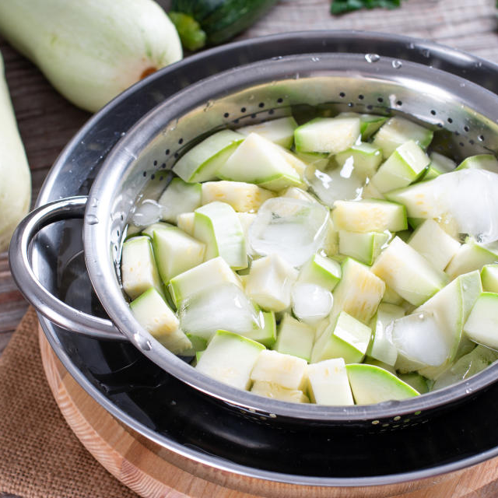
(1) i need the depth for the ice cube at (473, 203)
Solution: About 47.4 centimetres
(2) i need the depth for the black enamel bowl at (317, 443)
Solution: About 44.5 centimetres
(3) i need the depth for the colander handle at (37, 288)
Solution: About 41.4 centimetres
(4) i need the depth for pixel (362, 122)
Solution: About 50.6 centimetres
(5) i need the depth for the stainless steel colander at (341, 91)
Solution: About 50.3 centimetres
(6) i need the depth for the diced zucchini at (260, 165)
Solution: About 48.6 centimetres
